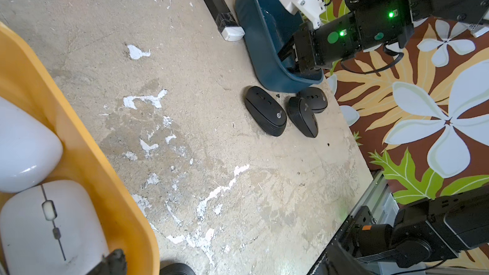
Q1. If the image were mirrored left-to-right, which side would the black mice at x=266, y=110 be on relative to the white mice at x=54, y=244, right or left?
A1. left

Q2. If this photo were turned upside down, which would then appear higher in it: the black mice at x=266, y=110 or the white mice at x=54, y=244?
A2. the white mice

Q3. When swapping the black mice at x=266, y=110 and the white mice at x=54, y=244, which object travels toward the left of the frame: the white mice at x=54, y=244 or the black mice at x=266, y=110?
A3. the black mice

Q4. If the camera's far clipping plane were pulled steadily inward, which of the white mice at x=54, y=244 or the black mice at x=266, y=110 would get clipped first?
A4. the black mice

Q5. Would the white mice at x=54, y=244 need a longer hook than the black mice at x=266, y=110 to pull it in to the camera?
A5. no

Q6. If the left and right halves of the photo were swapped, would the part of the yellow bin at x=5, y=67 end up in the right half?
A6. yes

